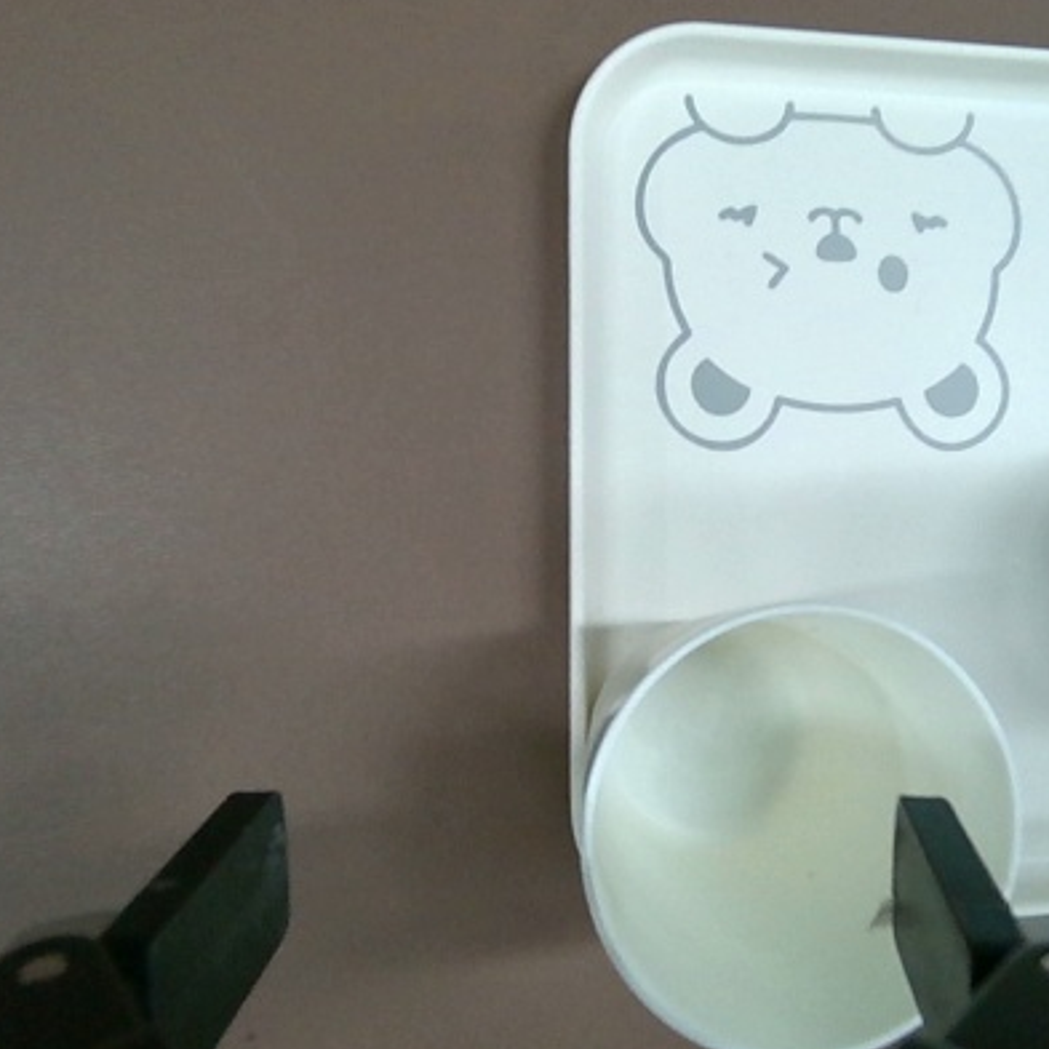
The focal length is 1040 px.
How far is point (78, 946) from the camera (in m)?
0.11
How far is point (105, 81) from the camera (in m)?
0.25
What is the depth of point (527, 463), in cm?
25.6
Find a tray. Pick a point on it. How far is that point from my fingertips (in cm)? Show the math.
Where the fingertips would meet: pixel (589, 854), depth ≈ 16.4 cm
Tray: pixel (932, 318), depth ≈ 27.1 cm
Ahead = object depth − fingertip depth = 27.1 − 16.4 = 10.7 cm
Right of the fingertips ≈ 8.3 cm
Down from the fingertips ≈ -10.0 cm
Distance = √(ahead² + right² + down²) = √(10.7² + 8.3² + (-10.0)²) = 16.8 cm
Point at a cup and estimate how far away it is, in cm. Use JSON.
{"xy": [756, 756], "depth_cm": 25.6}
